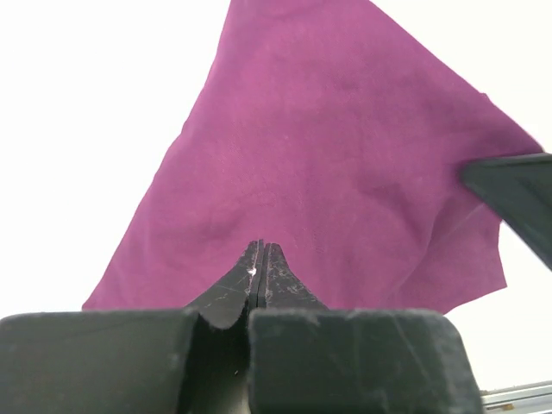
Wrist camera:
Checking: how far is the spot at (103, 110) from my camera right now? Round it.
10 inches, roughly.
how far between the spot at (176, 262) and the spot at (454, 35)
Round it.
That's roughly 11 inches.
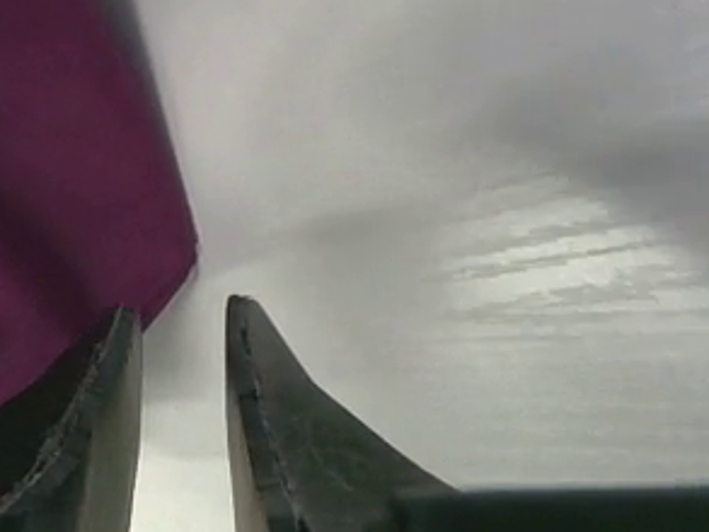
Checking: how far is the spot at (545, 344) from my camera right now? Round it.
7 inches, roughly.
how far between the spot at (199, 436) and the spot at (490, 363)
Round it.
That's roughly 3 inches.
